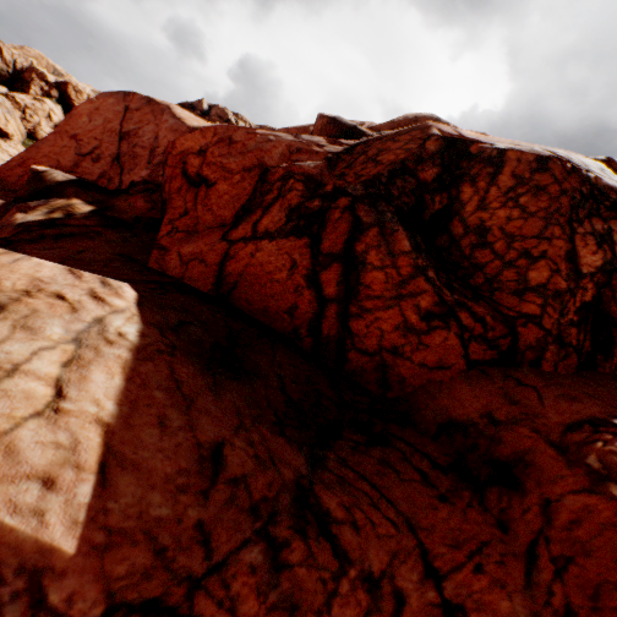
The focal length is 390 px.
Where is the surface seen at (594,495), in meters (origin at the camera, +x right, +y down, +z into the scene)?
(4.64, 3.00, 6.39)

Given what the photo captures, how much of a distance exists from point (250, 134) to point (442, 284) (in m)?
8.23

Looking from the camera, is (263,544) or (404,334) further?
(404,334)

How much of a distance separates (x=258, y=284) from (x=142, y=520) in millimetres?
7206

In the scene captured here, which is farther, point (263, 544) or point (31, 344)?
point (263, 544)

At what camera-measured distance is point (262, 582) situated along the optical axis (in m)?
5.55

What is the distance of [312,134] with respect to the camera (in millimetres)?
24477

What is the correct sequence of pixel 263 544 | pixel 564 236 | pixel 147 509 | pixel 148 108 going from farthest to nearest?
pixel 148 108
pixel 564 236
pixel 263 544
pixel 147 509

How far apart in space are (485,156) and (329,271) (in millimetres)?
5460

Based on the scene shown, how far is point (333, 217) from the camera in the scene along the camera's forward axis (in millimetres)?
10368

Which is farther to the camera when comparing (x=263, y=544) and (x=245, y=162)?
(x=245, y=162)

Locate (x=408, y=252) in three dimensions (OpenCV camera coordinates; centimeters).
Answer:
(253, -143, 972)

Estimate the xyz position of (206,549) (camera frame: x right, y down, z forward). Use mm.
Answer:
(-1281, 3022, 5250)

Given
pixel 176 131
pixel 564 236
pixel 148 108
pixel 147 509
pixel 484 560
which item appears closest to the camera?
pixel 147 509

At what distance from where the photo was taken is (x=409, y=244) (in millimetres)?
9849

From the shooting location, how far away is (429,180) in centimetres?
1088

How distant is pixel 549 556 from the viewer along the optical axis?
21.6 ft

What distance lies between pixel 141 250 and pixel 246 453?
11.3 meters

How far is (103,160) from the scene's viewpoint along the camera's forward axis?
28.0 m

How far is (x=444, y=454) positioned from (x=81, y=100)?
67266mm

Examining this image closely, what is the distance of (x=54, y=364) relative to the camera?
5.34 m

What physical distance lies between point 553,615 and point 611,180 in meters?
10.5

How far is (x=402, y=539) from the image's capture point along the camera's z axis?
643 centimetres
